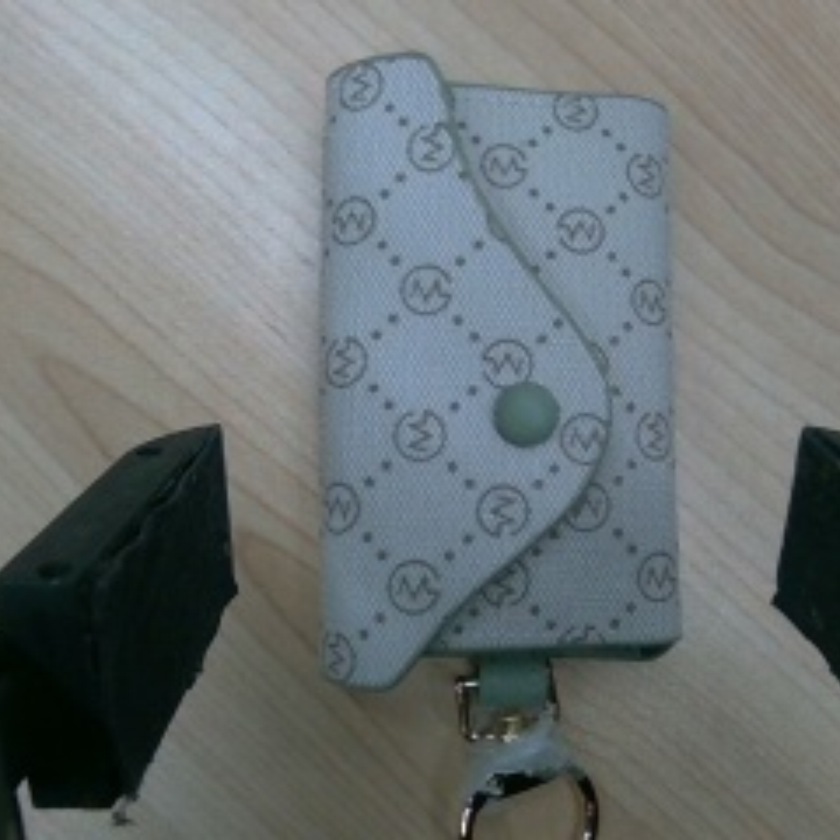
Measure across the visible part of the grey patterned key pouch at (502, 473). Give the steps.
Real size ≈ 12.8 cm
Endpoints: (502, 89), (502, 796)
Apparent size = 796 − 89 = 707 px
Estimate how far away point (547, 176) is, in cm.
13.7
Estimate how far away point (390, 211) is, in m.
0.13
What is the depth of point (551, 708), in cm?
13.8
